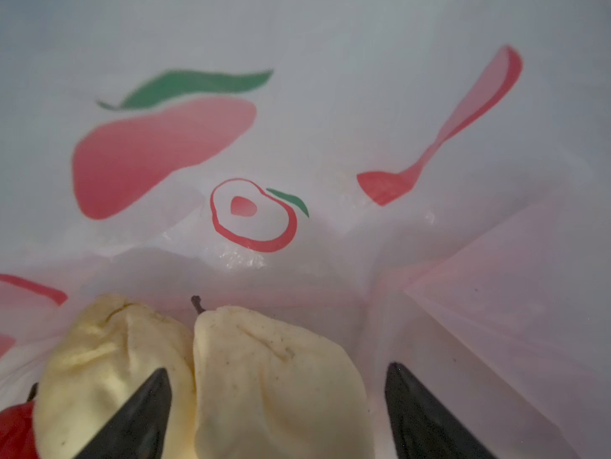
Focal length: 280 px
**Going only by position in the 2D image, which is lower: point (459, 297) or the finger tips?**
The finger tips.

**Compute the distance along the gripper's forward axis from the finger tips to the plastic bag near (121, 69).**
237mm.

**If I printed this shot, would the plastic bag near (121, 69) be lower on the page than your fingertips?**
No.

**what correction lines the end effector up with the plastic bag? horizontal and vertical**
141mm left, 83mm up.

